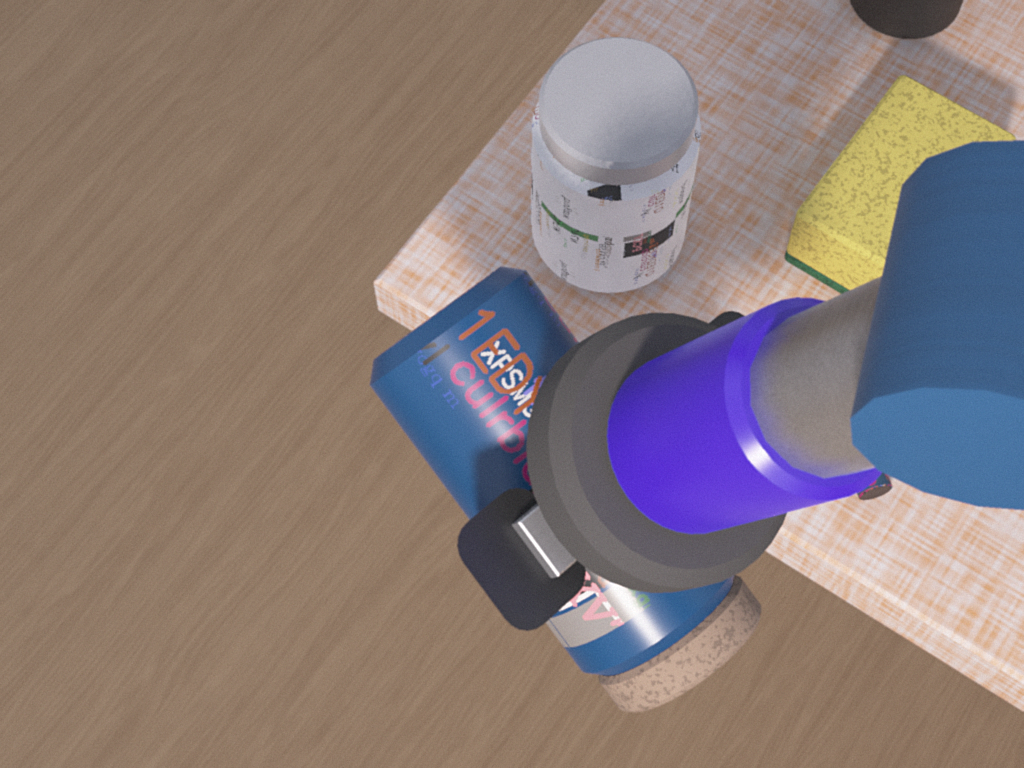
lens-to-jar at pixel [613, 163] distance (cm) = 62
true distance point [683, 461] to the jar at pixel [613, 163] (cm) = 22
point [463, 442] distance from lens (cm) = 52
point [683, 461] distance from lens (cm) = 43
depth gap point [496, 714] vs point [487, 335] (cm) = 101
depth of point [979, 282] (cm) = 33
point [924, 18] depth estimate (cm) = 75
